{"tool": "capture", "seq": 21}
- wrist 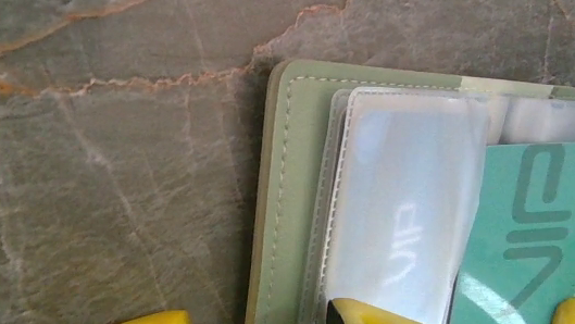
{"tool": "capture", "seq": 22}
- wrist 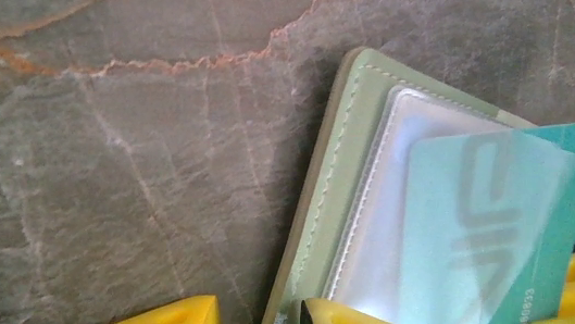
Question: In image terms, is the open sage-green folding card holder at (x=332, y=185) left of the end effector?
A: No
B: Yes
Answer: A

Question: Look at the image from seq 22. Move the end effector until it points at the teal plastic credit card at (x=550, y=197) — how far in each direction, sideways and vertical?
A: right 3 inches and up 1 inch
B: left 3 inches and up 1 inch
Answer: A

